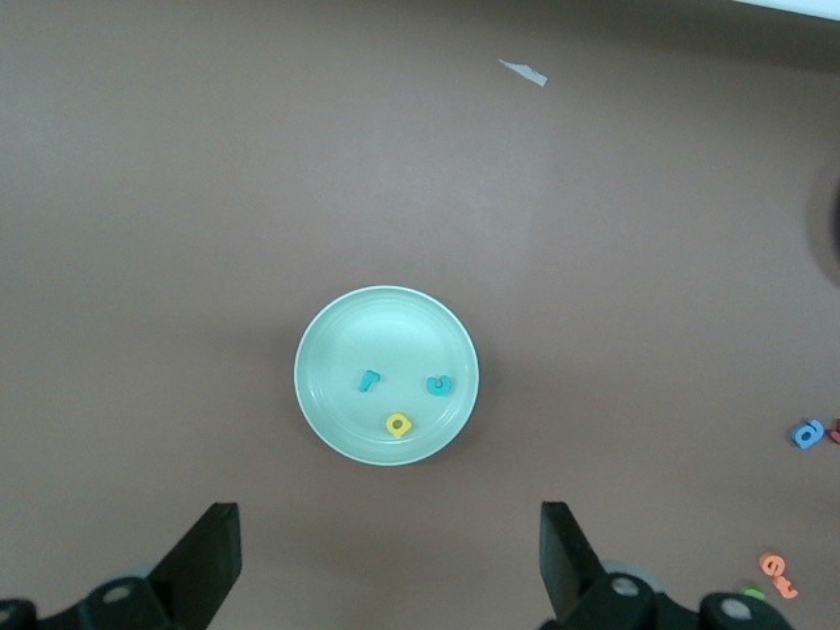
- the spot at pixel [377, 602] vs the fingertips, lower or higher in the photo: lower
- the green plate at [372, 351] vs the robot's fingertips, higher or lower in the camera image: higher
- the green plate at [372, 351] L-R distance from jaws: 0.048 m to the left
